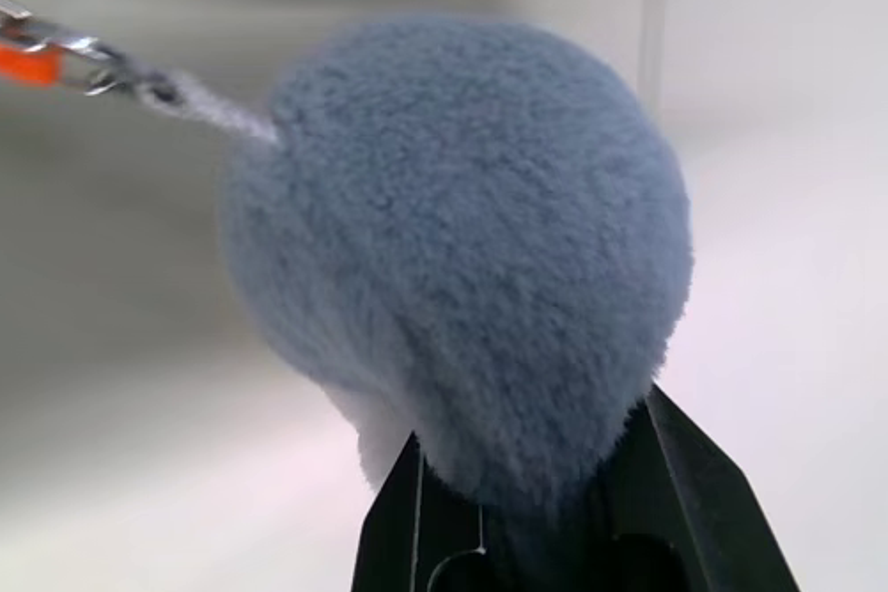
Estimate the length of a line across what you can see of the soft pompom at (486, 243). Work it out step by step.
True size: about 4.7 cm
Opposite edges: (278, 84), (655, 373)
Size in the image = sqrt((655 - 278)^2 + (373 - 84)^2) = 475 px
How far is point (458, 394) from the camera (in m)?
0.064
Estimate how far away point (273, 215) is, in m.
0.065
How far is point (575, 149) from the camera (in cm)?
6.5
